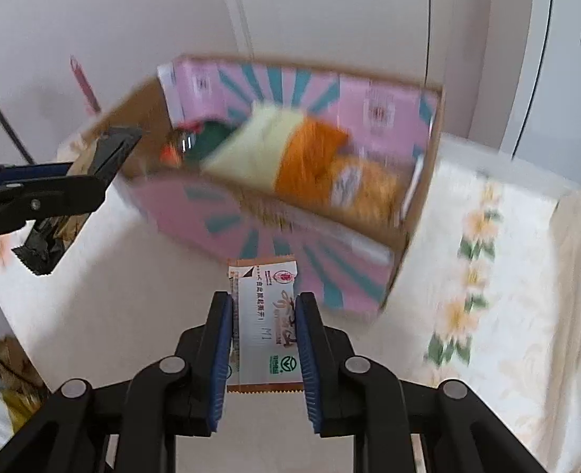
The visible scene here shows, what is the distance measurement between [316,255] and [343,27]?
1.11 meters

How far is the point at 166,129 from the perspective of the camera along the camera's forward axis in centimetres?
36.6

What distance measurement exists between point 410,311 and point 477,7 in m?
1.00

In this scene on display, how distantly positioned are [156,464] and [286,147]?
8.71 inches

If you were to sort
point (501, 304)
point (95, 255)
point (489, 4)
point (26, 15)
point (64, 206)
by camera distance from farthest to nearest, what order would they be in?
point (489, 4) > point (26, 15) > point (95, 255) > point (501, 304) > point (64, 206)

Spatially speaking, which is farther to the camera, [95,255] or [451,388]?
[95,255]

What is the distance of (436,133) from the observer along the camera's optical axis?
0.643 ft

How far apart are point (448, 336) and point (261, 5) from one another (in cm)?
130.9

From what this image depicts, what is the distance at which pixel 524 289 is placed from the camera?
0.23 m

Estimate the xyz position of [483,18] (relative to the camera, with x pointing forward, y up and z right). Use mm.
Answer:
(706, 655, 621)

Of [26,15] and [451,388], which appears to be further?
[26,15]

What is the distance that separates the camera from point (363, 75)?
263mm

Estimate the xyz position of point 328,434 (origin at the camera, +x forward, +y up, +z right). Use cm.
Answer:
(6.6, -4.6, 1.0)

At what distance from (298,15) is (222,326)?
1.27m

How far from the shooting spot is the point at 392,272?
18.4 centimetres

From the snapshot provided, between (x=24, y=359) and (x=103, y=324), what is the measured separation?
0.84 meters

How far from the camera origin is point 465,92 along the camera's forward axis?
0.95 m

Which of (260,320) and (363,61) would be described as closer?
(260,320)

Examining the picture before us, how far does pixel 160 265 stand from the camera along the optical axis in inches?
11.42

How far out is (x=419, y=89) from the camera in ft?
0.81

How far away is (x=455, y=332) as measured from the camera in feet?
0.72

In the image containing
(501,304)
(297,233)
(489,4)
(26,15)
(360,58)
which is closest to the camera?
(297,233)

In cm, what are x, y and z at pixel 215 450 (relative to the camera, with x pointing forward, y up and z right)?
(18.8, -15.1, -4.9)
